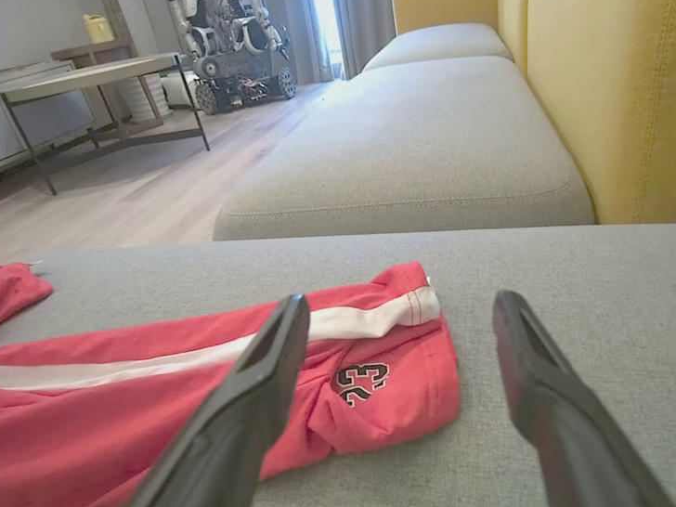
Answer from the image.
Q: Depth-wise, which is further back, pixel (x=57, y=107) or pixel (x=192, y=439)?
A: Pixel (x=57, y=107)
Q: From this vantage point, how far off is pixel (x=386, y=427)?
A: 8.4 in
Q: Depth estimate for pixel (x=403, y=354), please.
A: 10.7 in
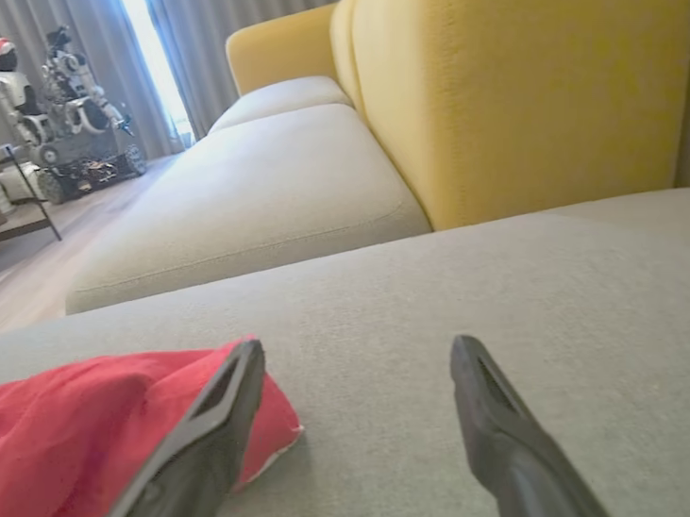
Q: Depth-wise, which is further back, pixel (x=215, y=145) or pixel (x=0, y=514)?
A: Pixel (x=215, y=145)
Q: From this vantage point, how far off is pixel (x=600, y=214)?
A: 17.2 in
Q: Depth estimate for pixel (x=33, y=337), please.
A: 18.1 in
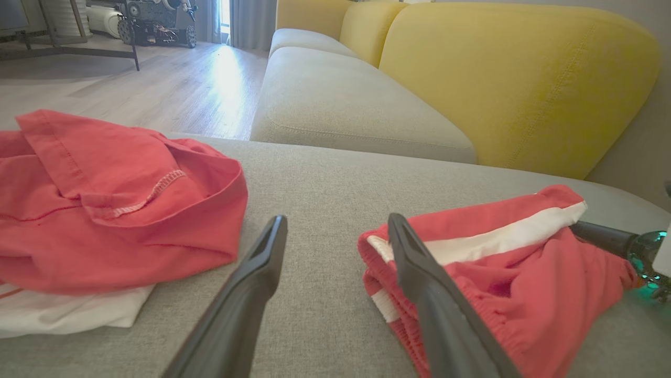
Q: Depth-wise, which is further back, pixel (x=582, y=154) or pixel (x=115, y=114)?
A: Pixel (x=115, y=114)
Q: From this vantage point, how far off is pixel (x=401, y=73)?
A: 46.8 in
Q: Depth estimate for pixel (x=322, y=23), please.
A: 95.8 in
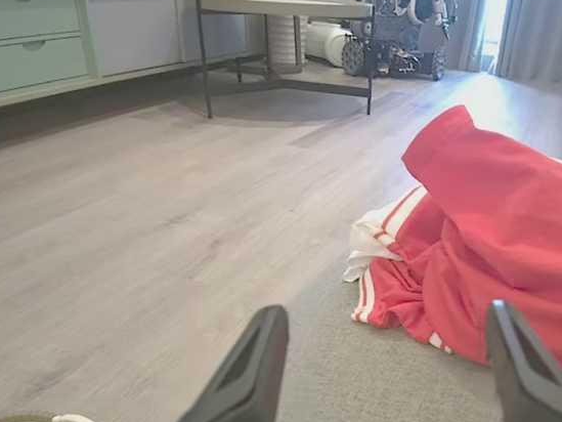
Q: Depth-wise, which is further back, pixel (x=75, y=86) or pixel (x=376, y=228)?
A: Pixel (x=75, y=86)
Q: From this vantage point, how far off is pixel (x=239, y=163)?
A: 70.6 in
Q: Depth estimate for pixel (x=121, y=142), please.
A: 78.8 in
